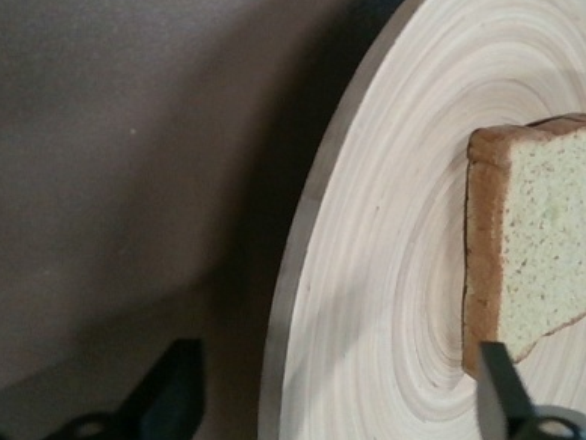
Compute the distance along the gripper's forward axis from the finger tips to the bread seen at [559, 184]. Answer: About 0.113 m.
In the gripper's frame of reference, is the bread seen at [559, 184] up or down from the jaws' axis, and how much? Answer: Up: 0.043 m.
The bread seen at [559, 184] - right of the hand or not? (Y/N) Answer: Y.
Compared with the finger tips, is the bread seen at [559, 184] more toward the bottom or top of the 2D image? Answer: Top.
